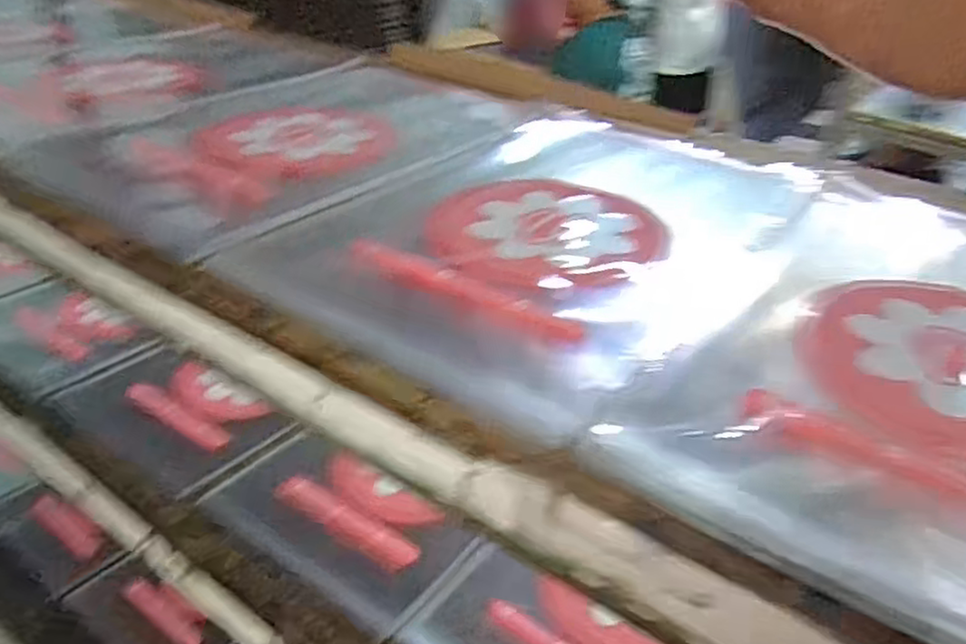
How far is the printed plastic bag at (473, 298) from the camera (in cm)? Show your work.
Opposite edges: (208, 268), (814, 185)
True size: about 42.9 cm
Size in pixels = sqrt((814 - 208)^2 + (268 - 185)^2) = 612 px
Focal length: about 700 px
Depth = focal length * true size / size in pixels = 700 * 42.9 / 612 = 49.1 cm
